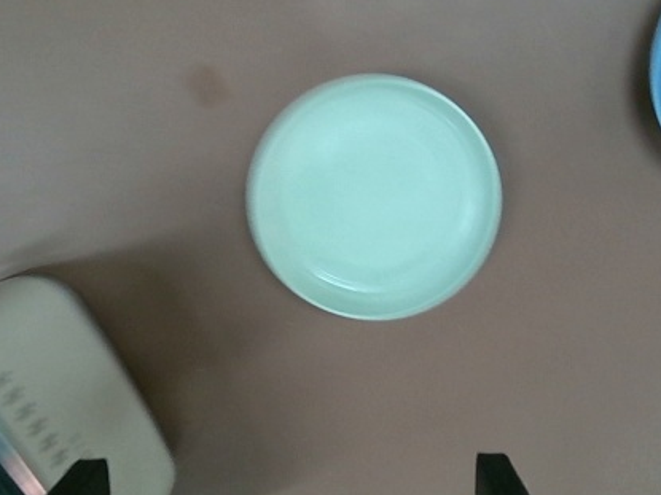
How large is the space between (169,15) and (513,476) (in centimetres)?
44.3

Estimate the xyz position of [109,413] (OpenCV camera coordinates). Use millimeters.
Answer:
(-177, 132, 496)

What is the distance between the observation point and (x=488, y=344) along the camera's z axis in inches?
21.93

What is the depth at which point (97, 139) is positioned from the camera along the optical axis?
1.650ft

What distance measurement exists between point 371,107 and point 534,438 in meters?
0.35

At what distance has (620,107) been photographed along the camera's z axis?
0.50 metres

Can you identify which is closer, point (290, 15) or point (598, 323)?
point (290, 15)

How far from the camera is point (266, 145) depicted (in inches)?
19.00

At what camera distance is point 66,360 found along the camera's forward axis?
1.555 feet

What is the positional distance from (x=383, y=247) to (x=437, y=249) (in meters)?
0.05

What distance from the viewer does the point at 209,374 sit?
565 mm

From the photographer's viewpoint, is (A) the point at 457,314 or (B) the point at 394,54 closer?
(B) the point at 394,54

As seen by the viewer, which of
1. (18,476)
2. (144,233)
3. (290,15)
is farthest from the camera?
(144,233)

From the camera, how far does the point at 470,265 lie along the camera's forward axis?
0.52 m

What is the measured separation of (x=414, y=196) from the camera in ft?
1.67

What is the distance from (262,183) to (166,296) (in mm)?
139

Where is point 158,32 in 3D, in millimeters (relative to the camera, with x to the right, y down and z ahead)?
(-135, -168, 479)

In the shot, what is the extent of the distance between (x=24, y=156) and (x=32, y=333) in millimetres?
151

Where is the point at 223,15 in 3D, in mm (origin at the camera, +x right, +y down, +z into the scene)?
(-83, -181, 476)

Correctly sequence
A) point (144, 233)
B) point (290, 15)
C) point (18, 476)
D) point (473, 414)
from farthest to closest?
point (473, 414) → point (144, 233) → point (290, 15) → point (18, 476)

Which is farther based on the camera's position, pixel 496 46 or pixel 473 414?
pixel 473 414

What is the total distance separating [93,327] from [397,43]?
350 mm

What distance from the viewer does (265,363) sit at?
561 mm
